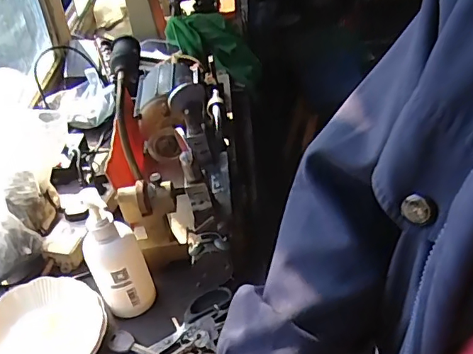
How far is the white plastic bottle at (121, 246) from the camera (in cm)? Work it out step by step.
Edge pixels: (86, 189), (137, 316)
Real size ≈ 15.7 cm
Size in pixels = √((137 − 86)² + (316 − 189)²) = 137 px
Focal length ≈ 500 px
Distance from the camera = focal length × real size / size in pixels = 500 × 15.7 / 137 = 57.3 cm
